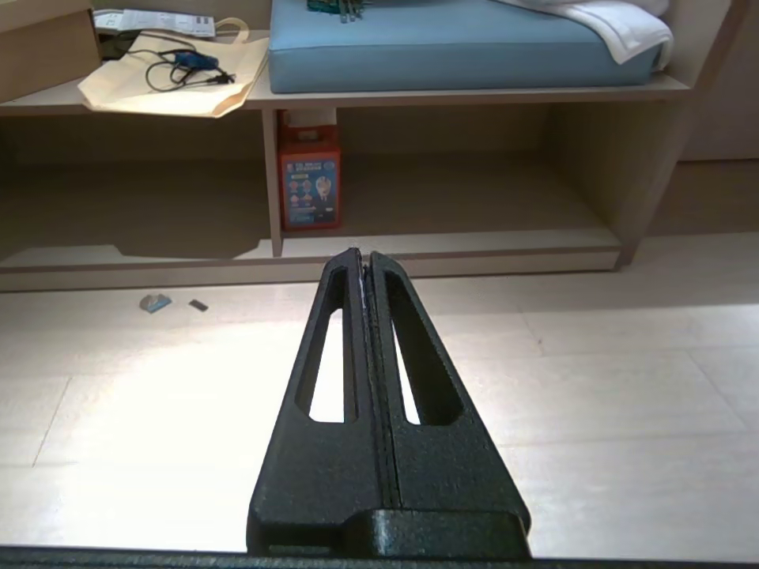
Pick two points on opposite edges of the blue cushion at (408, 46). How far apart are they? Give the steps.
Actual size ≈ 58.8 cm
Edge pixels: (269, 46), (606, 46)
Apparent size = 606 - 269 = 337 px
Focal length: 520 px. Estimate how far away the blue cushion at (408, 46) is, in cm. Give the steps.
Depth = focal length × actual size / apparent size = 520 × 58.8 / 337 = 90.7 cm
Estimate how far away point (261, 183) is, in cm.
132.9
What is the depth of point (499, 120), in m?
1.434
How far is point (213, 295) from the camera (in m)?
1.121
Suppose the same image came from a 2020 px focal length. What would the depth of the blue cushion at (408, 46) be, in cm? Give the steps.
Depth = focal length × actual size / apparent size = 2020 × 58.8 / 337 = 352.5 cm
